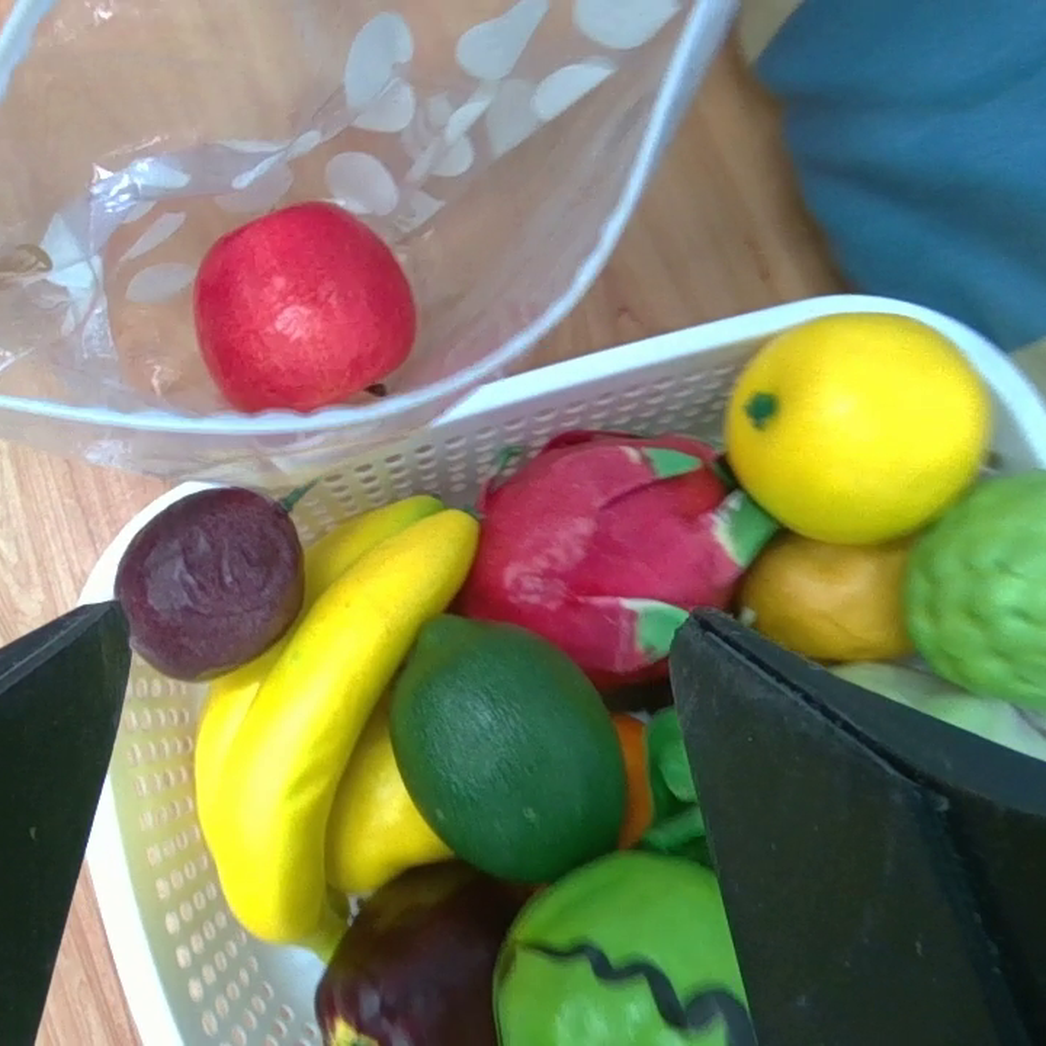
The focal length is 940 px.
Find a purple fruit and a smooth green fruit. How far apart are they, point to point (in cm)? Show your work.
Purple fruit: pixel (212, 578), depth ≈ 28.8 cm
Smooth green fruit: pixel (507, 743), depth ≈ 27.1 cm
Offset in the image plane ≈ 10.0 cm
Depth offset = 28.8 − 27.1 = 1.7 cm
Straight-line distance = √(offset in the image plane² + depth offset²) = √(10.0² + 1.7²) = 10.1 cm
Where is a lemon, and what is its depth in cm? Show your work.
Pixel: (854, 426)
Edge pixels: (768, 513), (945, 337)
Span in pixels = √((945 − 768)² + (513 − 337)²) = 250 px
Real span ≈ 7.8 cm
Distance = focal length × real span ÷ span in pixels = 940 × 7.8 ÷ 250 = 29.3 cm
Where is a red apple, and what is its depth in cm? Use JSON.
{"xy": [304, 305], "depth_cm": 30.7}
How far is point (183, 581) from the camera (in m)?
0.29
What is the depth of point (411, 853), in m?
0.32
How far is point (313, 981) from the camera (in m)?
0.37
